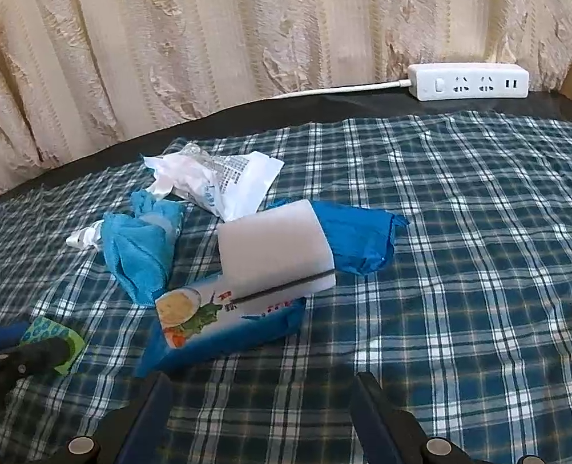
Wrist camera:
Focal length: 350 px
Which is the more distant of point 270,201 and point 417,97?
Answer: point 417,97
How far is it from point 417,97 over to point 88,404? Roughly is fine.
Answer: ~47cm
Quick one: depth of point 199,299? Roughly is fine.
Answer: ~19cm
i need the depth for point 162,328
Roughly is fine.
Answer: ~18cm
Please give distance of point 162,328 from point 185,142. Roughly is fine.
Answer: ~30cm
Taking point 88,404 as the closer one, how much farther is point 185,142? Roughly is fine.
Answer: ~25cm
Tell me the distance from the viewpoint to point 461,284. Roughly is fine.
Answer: ~18cm
